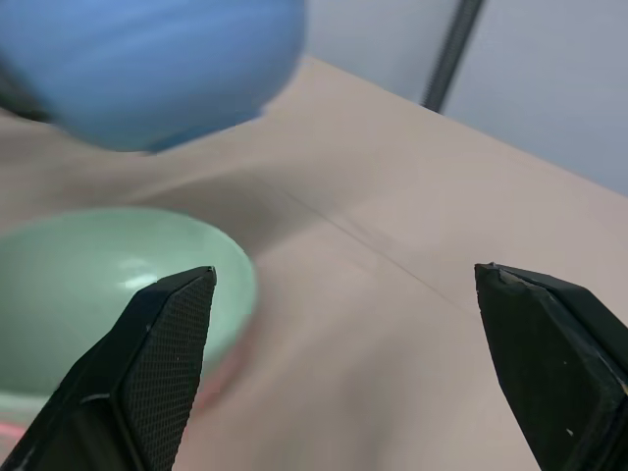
> Please report the distance between the lens and the surface at x=572, y=354. (Unit: meters) Reply in plain English.
The depth is 0.062 metres.
> Need to know how much deeper the surface at x=411, y=287 is than the surface at x=141, y=394. (Unit: meters) Reply in plain English.
Estimated 0.250 metres.
> distance from camera to the surface at x=527, y=318 in meters? Reply in plain English.
0.075 metres or so.
> Please report the distance between the lens and the surface at x=574, y=311. (Unit: meters) Reply in plain English.
The depth is 0.068 metres.
